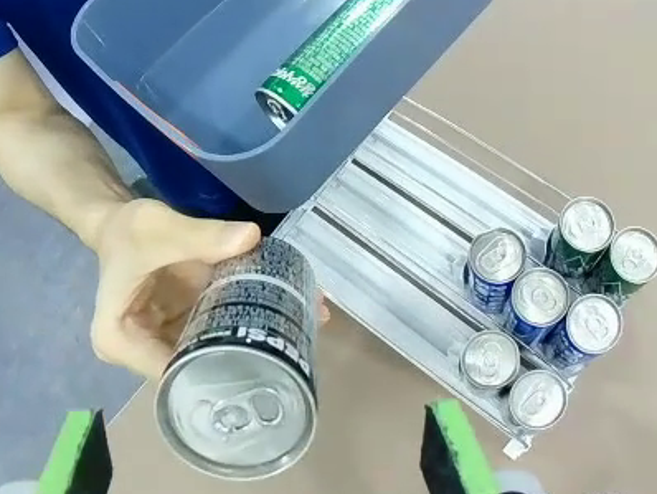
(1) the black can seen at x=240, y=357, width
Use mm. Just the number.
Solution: 45
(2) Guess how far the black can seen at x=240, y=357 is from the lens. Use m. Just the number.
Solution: 0.182
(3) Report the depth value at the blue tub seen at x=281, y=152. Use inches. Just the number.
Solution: 12.9
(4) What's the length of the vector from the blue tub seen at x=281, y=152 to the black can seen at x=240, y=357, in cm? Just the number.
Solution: 16.7
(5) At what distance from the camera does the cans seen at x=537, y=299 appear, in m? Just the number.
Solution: 0.469
